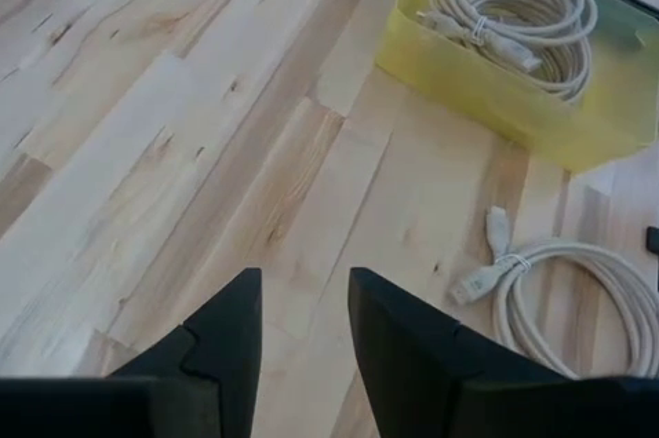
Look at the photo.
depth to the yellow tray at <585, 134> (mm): 398
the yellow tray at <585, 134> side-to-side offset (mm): 275 to the right
